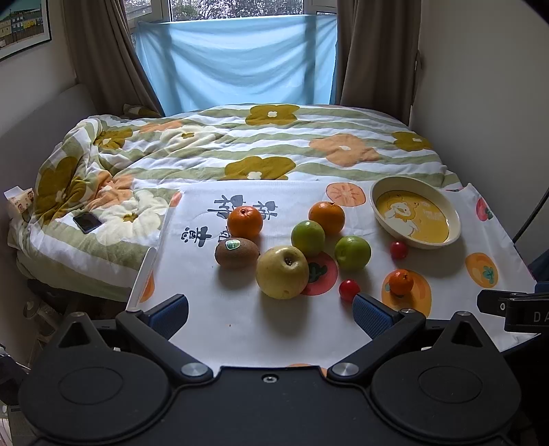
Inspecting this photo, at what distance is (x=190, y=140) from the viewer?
1066 mm

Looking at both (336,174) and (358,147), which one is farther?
(358,147)

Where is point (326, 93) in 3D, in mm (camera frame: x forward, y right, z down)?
(1533, 391, -1002)

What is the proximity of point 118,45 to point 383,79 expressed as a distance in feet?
5.559

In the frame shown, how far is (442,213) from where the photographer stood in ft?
1.470

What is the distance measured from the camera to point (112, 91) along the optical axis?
130.7 centimetres

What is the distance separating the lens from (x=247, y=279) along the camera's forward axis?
0.373 m

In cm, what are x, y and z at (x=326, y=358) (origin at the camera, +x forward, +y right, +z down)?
(28.9, 7.0, 14.9)

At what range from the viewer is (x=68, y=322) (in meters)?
0.074

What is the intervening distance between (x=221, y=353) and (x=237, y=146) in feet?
3.029

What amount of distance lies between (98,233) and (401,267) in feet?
2.749

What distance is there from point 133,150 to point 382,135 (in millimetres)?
1195

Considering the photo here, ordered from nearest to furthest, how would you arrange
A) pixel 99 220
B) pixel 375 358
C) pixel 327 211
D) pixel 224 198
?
pixel 375 358, pixel 327 211, pixel 224 198, pixel 99 220

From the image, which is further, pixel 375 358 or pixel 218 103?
pixel 218 103

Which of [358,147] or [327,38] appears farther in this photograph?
[327,38]

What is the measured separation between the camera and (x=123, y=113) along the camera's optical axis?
1.438 meters

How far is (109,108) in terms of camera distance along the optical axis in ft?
4.502

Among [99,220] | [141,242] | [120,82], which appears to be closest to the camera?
[141,242]

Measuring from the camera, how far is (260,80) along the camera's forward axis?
1.456 meters

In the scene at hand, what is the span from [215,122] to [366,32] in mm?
1038

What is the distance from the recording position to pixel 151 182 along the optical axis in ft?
2.975

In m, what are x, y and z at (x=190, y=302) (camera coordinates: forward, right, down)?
(0.346, -0.114, 0.092)

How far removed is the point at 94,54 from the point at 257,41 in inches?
42.81
